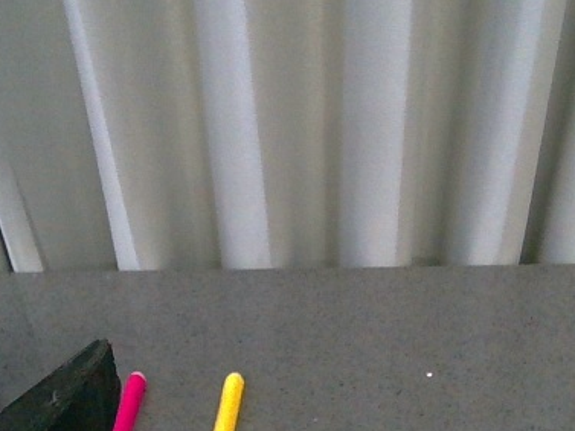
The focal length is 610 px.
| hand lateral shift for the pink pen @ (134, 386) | Left 150mm |
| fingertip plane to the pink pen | 287mm |
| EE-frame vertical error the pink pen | Down 293mm |
